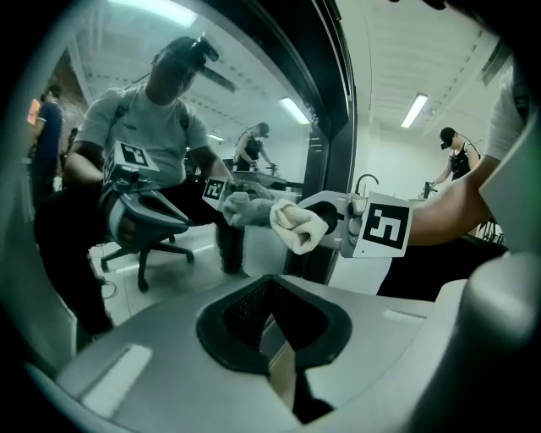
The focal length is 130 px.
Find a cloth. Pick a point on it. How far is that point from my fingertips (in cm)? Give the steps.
Where the fingertips would meet: at (281, 275), depth ≈ 11.0 cm
Cloth: at (299, 227), depth ≈ 16.4 cm
Forward = object depth − fingertip depth = 16.4 − 11.0 = 5.4 cm
Right of the fingertips ≈ 2.7 cm
Down from the fingertips ≈ -3.8 cm
Straight-line distance = √(forward² + right² + down²) = √(5.4² + 2.7² + (-3.8)²) = 7.1 cm
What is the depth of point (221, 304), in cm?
6.3
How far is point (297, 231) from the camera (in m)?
0.17
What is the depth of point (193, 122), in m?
0.41
